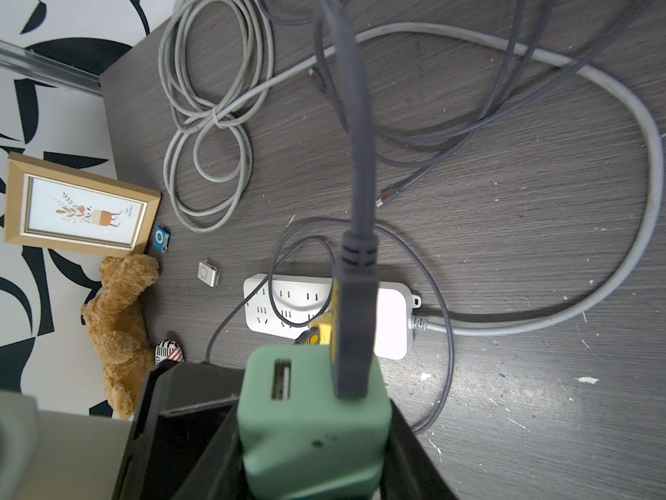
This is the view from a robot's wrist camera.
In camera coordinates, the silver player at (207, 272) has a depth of 18in.
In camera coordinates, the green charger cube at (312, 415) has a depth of 3in.
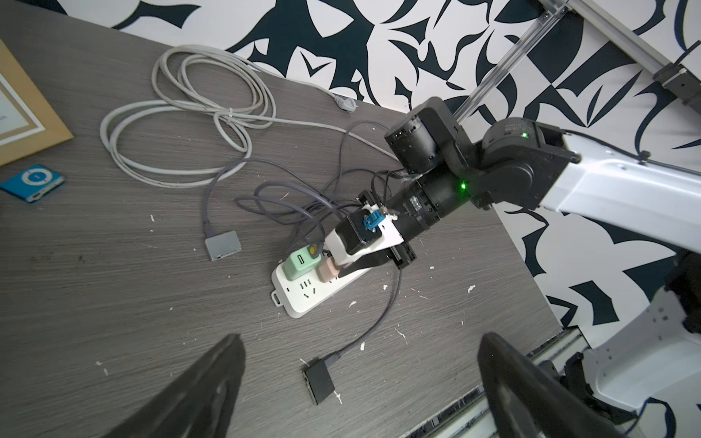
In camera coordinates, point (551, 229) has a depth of 29in.
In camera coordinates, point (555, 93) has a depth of 28in.
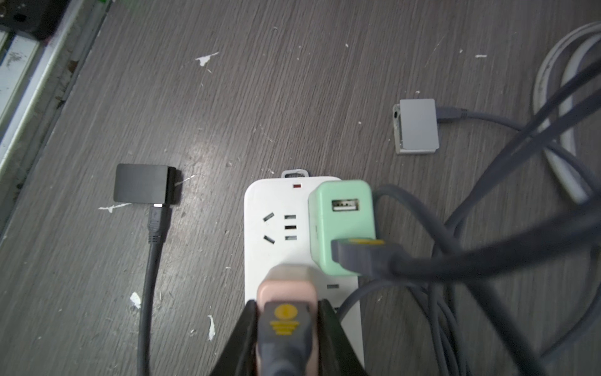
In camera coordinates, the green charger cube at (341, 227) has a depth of 4in.
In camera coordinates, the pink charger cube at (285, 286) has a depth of 3in.
